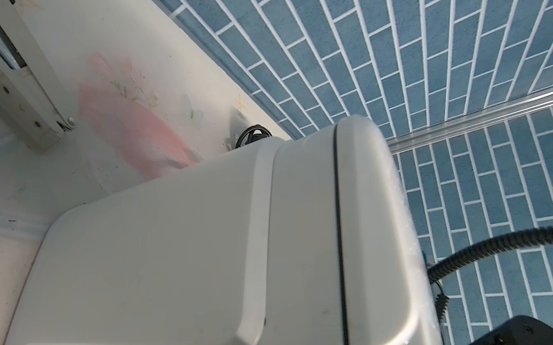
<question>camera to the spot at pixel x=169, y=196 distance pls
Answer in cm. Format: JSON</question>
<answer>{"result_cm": 15.0}</answer>
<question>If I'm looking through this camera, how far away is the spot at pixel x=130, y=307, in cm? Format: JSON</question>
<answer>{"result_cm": 11.8}</answer>
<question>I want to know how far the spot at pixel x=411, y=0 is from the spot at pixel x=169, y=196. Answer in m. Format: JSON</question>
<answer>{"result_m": 0.485}</answer>
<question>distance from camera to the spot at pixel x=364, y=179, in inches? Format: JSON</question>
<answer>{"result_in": 4.4}</answer>
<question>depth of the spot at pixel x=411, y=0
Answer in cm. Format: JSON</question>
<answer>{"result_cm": 48.4}</answer>
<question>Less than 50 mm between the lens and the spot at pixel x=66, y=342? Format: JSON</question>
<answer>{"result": false}</answer>
